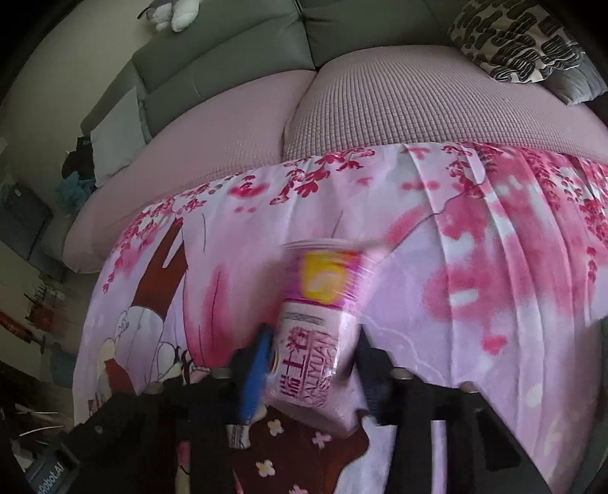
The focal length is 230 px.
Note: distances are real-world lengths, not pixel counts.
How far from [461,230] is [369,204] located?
0.231ft

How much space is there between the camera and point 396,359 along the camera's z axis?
0.372 feet

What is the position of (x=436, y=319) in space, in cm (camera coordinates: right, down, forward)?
(7.2, 2.9, 11.5)

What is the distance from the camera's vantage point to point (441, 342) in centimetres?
10.9

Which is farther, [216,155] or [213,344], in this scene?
[216,155]

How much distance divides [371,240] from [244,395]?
0.122 meters

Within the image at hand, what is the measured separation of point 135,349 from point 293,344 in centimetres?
18.0

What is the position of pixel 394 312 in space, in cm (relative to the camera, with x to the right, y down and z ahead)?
(4.9, 2.6, 12.6)

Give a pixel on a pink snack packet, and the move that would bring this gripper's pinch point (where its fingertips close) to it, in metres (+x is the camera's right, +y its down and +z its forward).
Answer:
(315, 326), offset (0.002, -0.010, -0.027)

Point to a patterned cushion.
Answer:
(513, 38)

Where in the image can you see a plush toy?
[171,15]

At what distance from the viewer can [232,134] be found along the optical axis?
36.5 cm

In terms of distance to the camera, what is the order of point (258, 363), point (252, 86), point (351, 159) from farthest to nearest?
1. point (252, 86)
2. point (351, 159)
3. point (258, 363)

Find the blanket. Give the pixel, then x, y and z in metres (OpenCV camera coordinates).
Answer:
(475, 303), at (0.097, 0.021, 0.110)

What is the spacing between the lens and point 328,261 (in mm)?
113

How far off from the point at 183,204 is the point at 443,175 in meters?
0.292

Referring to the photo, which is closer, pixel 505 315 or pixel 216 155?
pixel 505 315

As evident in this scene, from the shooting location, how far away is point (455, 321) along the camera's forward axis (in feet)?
0.362

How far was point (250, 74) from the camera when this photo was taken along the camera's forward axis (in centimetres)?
56.0

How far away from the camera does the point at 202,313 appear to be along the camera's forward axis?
166 mm

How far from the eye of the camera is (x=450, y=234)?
13.5 cm
